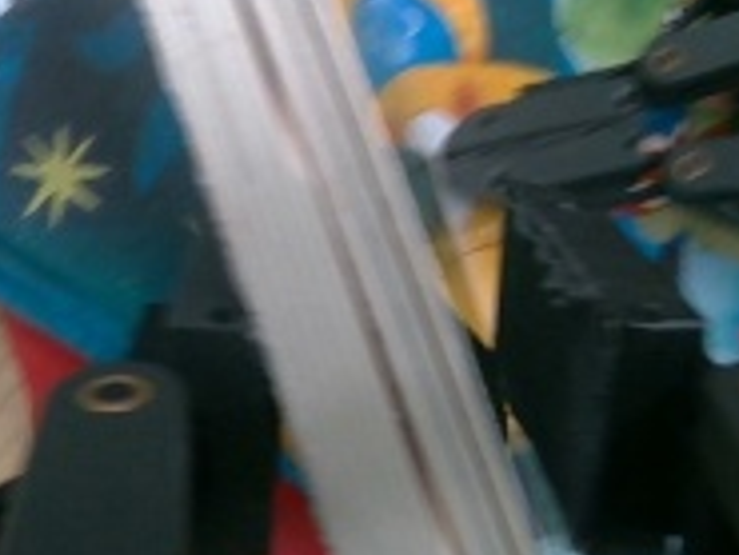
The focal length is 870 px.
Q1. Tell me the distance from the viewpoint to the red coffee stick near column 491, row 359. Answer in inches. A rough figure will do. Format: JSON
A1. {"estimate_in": null}

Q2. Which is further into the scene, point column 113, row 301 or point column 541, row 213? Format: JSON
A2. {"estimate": "point column 113, row 301"}

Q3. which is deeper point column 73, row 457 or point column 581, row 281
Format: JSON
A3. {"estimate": "point column 581, row 281"}

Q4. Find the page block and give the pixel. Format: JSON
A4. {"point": [321, 285]}

